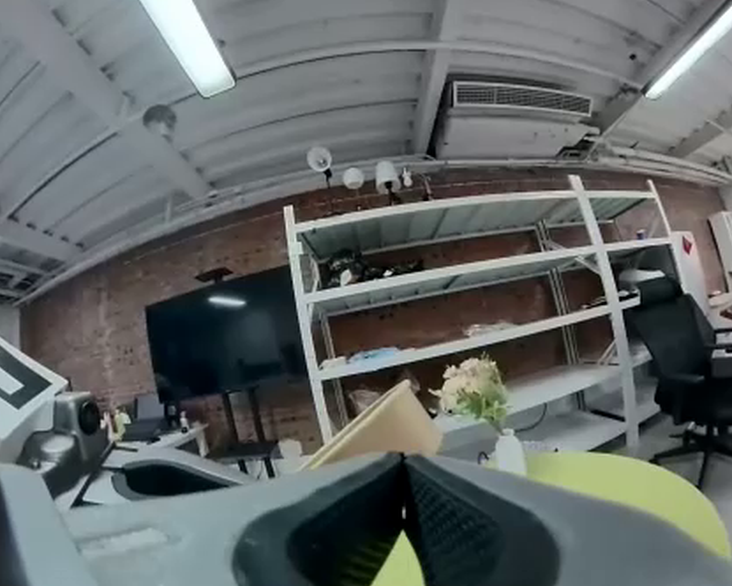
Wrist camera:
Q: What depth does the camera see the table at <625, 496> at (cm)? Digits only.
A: 27
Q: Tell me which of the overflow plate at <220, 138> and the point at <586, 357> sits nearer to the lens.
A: No overflow plate in view.
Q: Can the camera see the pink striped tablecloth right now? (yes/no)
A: No.
